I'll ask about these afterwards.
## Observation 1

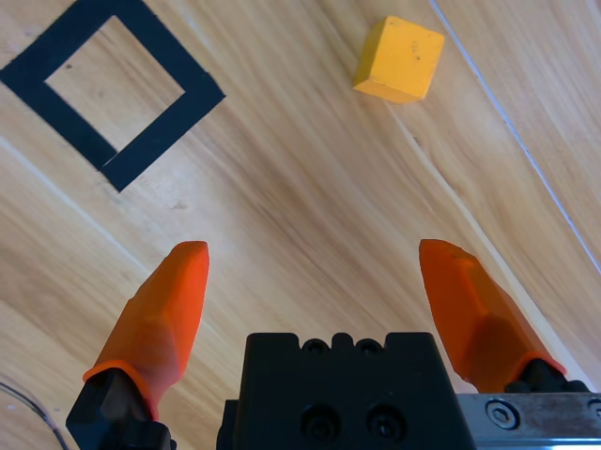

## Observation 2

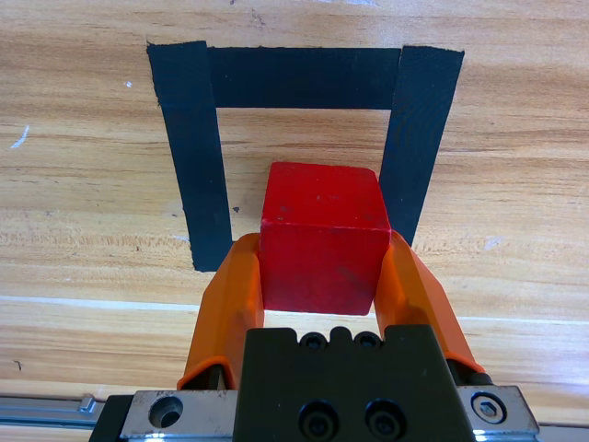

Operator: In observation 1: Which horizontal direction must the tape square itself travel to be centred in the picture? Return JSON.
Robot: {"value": "right"}
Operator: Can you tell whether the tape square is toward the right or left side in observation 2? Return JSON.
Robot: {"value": "left"}
